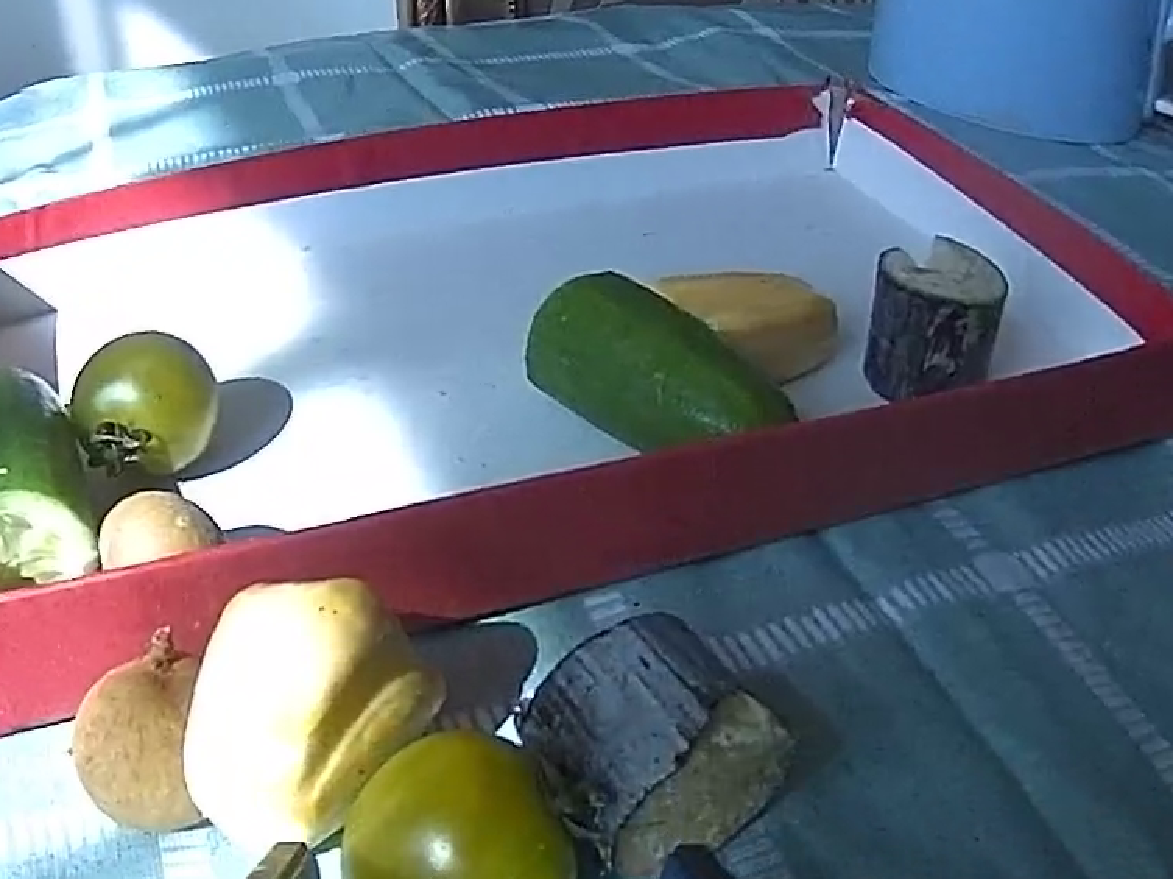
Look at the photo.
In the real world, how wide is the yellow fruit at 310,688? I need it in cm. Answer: It's about 4.1 cm across.
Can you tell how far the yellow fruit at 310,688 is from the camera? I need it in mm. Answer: Around 167 mm.
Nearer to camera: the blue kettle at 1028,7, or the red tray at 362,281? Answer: The red tray.
